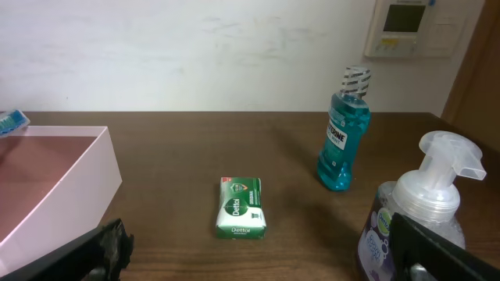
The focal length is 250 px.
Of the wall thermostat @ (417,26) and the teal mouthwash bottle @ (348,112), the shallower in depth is the teal mouthwash bottle.
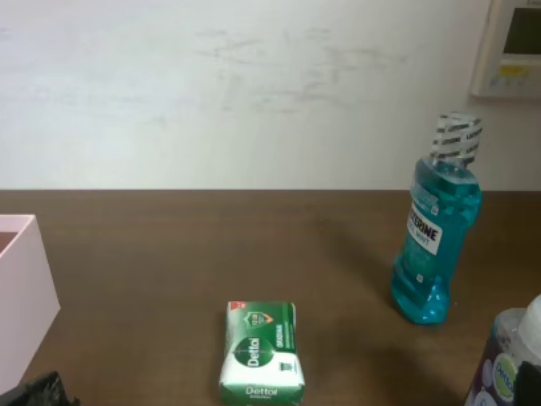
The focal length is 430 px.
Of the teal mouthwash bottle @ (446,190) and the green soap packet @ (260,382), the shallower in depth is the green soap packet.
